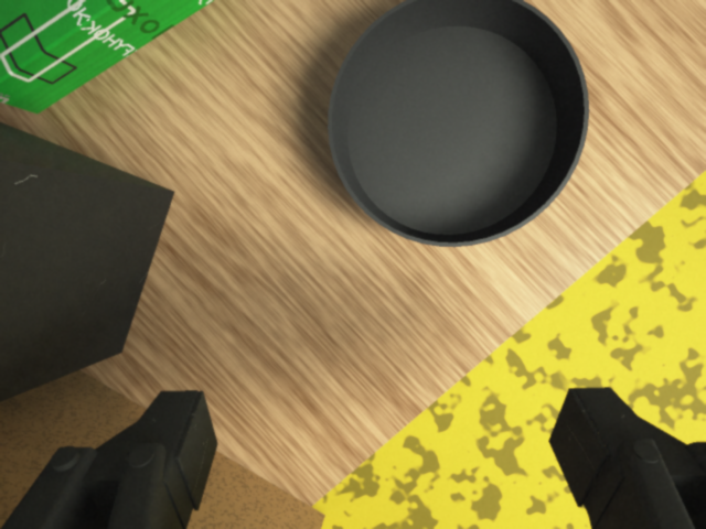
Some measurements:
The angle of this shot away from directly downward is 9 deg.
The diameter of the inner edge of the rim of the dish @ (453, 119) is 0.081 metres.
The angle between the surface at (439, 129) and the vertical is 90 deg.
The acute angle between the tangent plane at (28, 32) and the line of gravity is 90 deg.
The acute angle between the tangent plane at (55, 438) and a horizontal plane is 90 deg.
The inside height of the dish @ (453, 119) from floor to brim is 0.018 metres.
